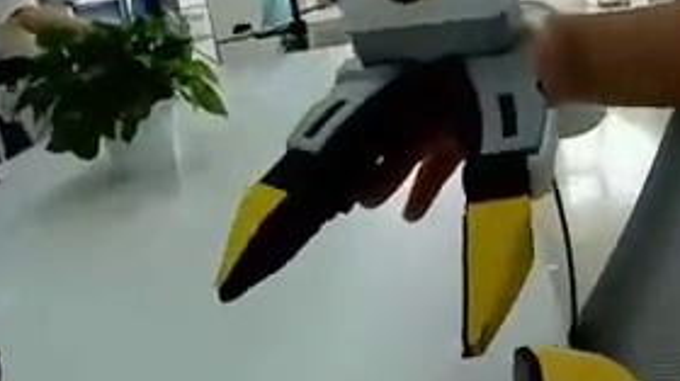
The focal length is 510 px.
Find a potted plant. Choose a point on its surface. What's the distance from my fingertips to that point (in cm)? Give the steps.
Where the fingertips would meet: at (292, 362), depth ≈ 11.6 cm
Potted plant: at (105, 81), depth ≈ 81.9 cm
Ahead = object depth - fingertip depth = 81.9 - 11.6 = 70.3 cm
Right of the fingertips ≈ -28.9 cm
Down from the fingertips ≈ -12.6 cm
Straight-line distance = sqrt(ahead^2 + right^2 + down^2) = sqrt(70.3^2 + (-28.9)^2 + (-12.6)^2) = 77.0 cm
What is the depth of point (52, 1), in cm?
154.1
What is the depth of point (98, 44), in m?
0.842
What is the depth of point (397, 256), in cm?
49.6
